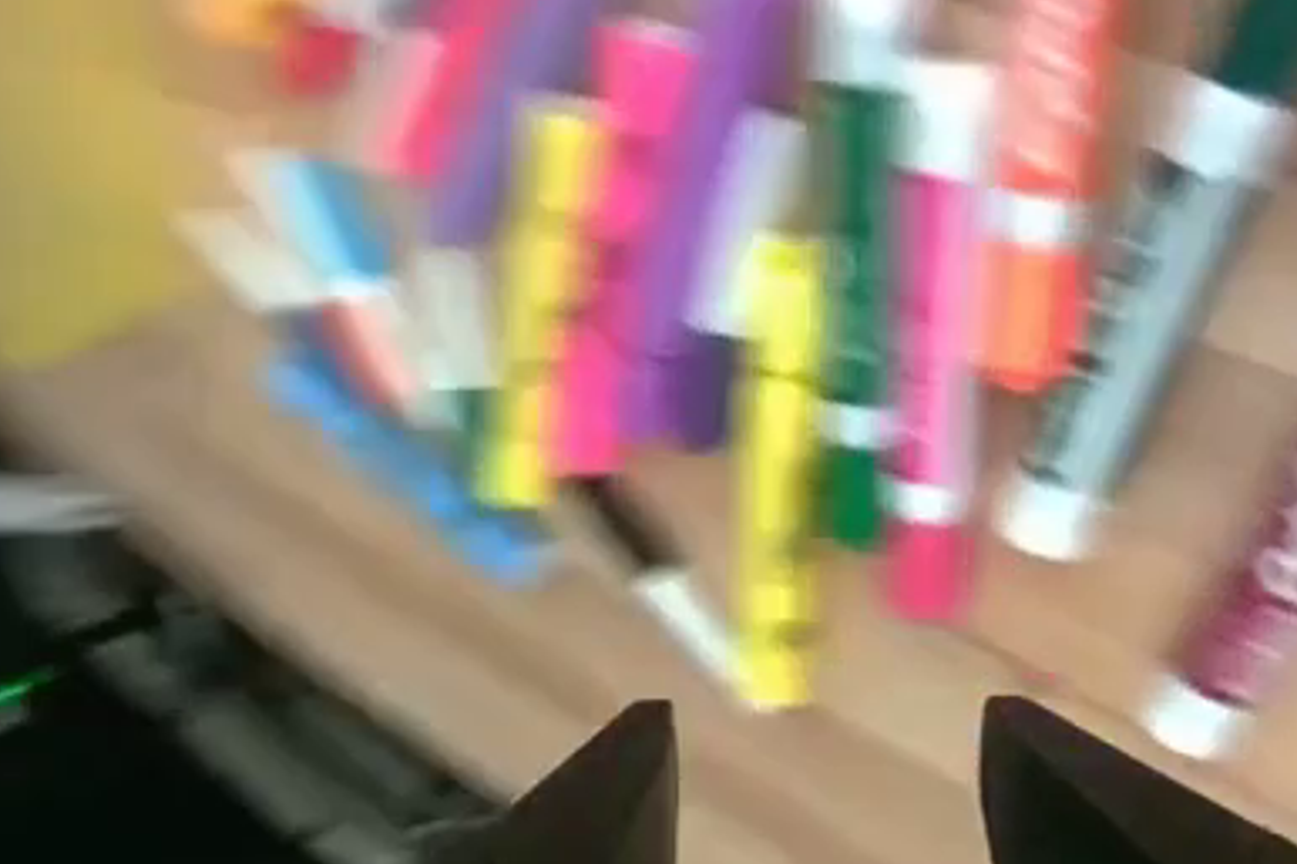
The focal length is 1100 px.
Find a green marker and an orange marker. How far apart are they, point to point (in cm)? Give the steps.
Green marker: at (868, 85), depth ≈ 20.4 cm
Orange marker: at (1056, 75), depth ≈ 18.6 cm
Offset across the image ≈ 3.1 cm
Depth offset = 20.4 - 18.6 = 1.8 cm
Total distance = √(offset across the image² + depth offset²) = √(3.1² + 1.8²) = 3.6 cm
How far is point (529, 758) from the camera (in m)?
0.412
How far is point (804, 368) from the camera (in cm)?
24.3
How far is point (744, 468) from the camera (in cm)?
28.3
